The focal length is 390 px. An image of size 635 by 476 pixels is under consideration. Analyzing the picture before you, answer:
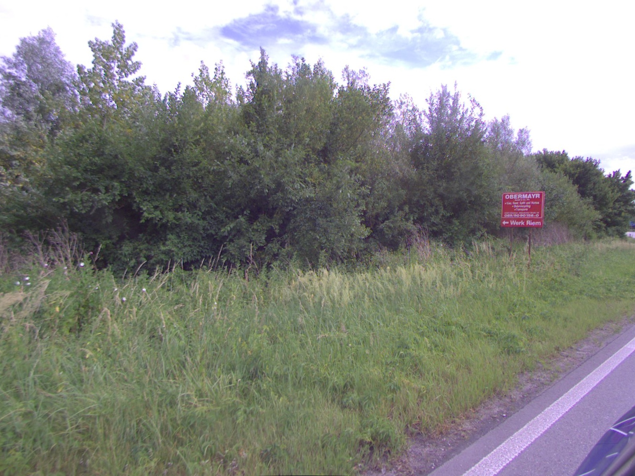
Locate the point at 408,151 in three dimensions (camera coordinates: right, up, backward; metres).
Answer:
(4.54, 4.13, -19.73)

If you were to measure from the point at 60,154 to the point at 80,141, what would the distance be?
0.70m

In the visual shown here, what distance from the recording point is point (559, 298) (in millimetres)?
8421

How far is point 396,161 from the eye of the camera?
17.1 metres

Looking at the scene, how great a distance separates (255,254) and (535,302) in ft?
23.3

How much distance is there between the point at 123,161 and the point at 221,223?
9.79 feet

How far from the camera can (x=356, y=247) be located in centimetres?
1399

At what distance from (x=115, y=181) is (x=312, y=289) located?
622cm

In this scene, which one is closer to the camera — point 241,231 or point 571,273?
point 241,231

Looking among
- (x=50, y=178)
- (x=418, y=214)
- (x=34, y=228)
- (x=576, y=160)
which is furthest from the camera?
(x=576, y=160)

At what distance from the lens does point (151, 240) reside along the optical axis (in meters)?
10.5

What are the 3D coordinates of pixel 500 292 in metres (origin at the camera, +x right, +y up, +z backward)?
(3.49, -0.99, -7.64)

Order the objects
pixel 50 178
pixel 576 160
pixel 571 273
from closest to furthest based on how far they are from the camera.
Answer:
pixel 50 178, pixel 571 273, pixel 576 160

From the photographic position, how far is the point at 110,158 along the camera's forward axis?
383 inches

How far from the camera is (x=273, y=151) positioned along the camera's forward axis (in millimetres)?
10729

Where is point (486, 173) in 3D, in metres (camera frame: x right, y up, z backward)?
(6.74, 2.48, -15.90)

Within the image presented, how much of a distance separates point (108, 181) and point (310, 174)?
5328 millimetres

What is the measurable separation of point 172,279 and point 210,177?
4.08 metres

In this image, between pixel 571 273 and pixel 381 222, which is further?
pixel 381 222

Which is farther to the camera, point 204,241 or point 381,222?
point 381,222

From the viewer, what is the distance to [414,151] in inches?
723

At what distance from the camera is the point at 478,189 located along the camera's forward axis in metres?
16.0

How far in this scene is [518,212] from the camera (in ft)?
41.0
